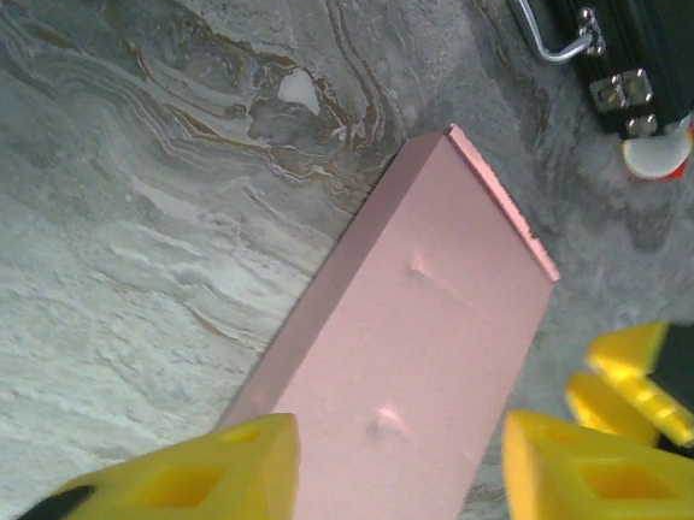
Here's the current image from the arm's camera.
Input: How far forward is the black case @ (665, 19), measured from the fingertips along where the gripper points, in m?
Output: 0.292
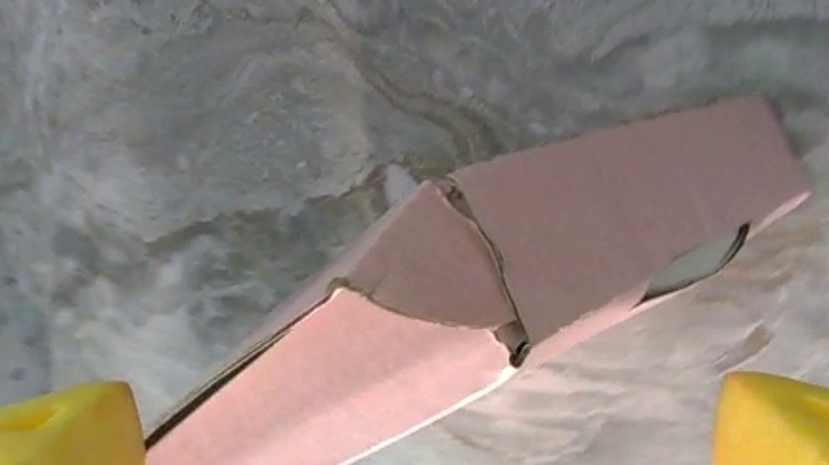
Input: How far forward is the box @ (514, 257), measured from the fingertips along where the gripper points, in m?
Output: 0.032
